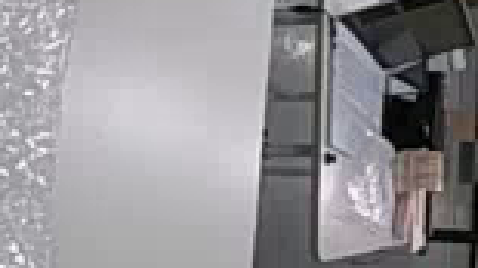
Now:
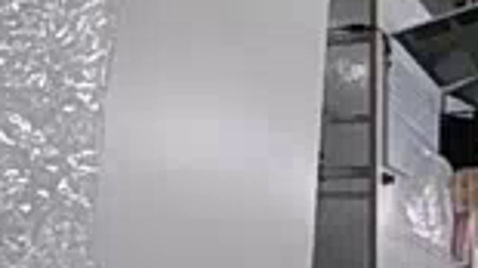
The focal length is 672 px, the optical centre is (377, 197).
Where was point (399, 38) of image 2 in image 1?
[345, 21]
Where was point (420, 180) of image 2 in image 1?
[363, 160]
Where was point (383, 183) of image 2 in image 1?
[326, 163]
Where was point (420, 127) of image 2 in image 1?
[364, 109]
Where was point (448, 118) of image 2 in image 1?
[392, 100]
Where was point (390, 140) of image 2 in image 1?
[333, 120]
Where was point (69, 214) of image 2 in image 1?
[27, 191]
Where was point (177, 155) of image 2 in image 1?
[128, 136]
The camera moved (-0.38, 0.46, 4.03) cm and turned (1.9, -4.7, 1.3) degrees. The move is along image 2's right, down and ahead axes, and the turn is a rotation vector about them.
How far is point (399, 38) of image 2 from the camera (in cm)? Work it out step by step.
Same point in image 1: (345, 21)
Lens distortion: small
Without the rotation = (345, 21) rotated by (-1.9, 4.7, -1.3) degrees = (396, 45)
Disparity in y = 45 − 38 = 7 px, too small to triangulate
Depth by eye ≈ 125.9 cm
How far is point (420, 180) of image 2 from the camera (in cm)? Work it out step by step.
Same point in image 1: (363, 160)
Lens distortion: small
Without the rotation = (363, 160) rotated by (-1.9, 4.7, -1.3) degrees = (418, 182)
Disparity in x = 418 − 420 = -2 px, too small to triangulate
Depth by eye ≈ 138.4 cm
